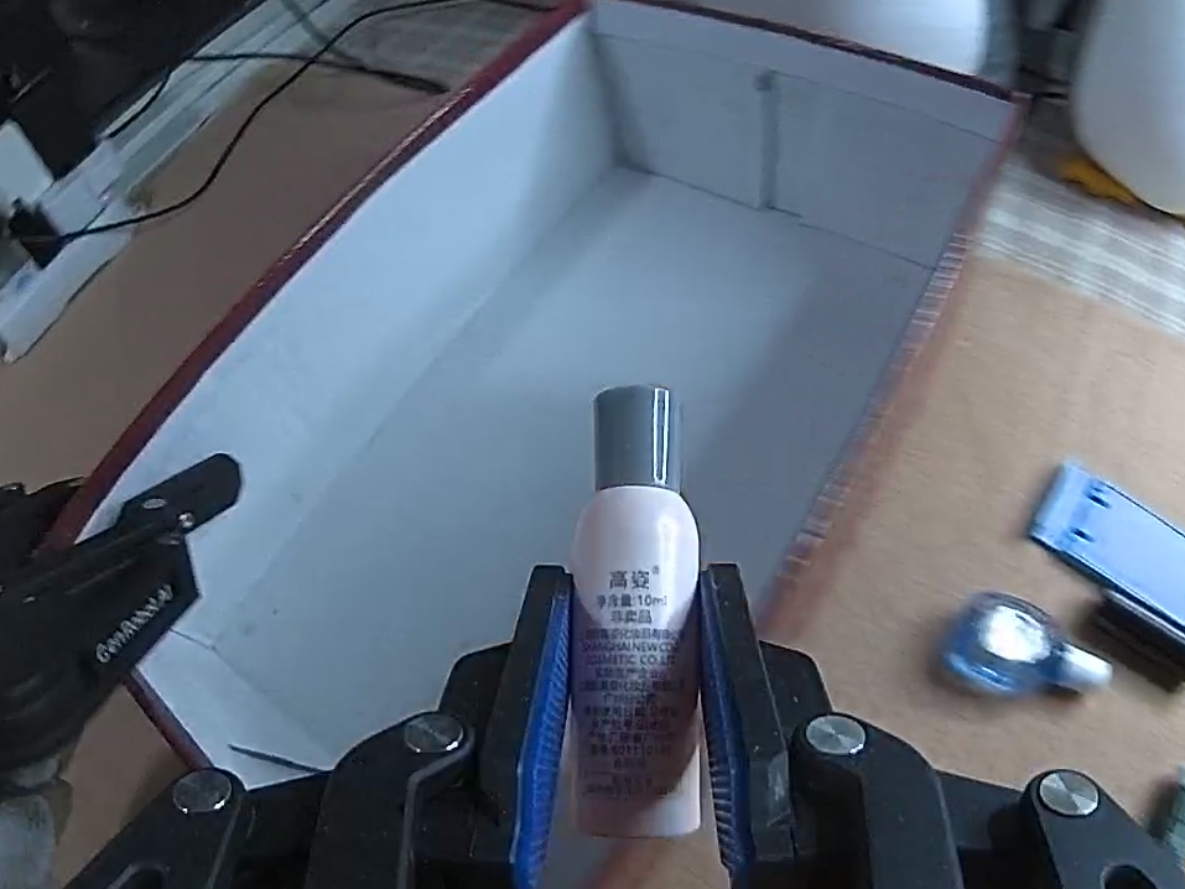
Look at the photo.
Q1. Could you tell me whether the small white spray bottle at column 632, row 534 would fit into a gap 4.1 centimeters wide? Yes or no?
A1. yes

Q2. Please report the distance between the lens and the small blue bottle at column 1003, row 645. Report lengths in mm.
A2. 213 millimeters

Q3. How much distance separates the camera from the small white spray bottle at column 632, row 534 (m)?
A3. 0.112 meters

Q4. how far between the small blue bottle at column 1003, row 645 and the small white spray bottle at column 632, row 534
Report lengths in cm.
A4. 16.7 centimeters

